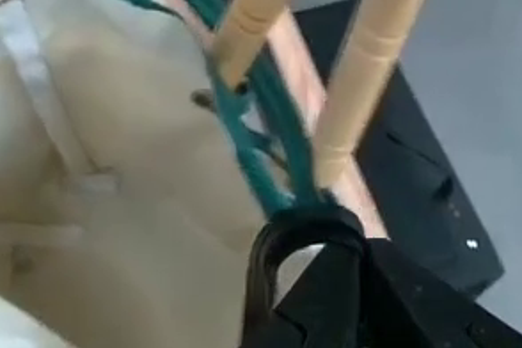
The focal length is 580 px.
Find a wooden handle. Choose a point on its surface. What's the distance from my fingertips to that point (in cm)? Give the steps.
Where the fingertips would meet: at (369, 258), depth ≈ 10.9 cm
Wooden handle: at (386, 11), depth ≈ 17.4 cm
Forward = object depth − fingertip depth = 17.4 − 10.9 = 6.5 cm
Right of the fingertips ≈ 1.1 cm
Down from the fingertips ≈ -6.4 cm
Distance = √(forward² + right² + down²) = √(6.5² + 1.1² + (-6.4)²) = 9.2 cm
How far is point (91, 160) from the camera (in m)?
0.308
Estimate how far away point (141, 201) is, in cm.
32.6
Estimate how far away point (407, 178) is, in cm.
72.1
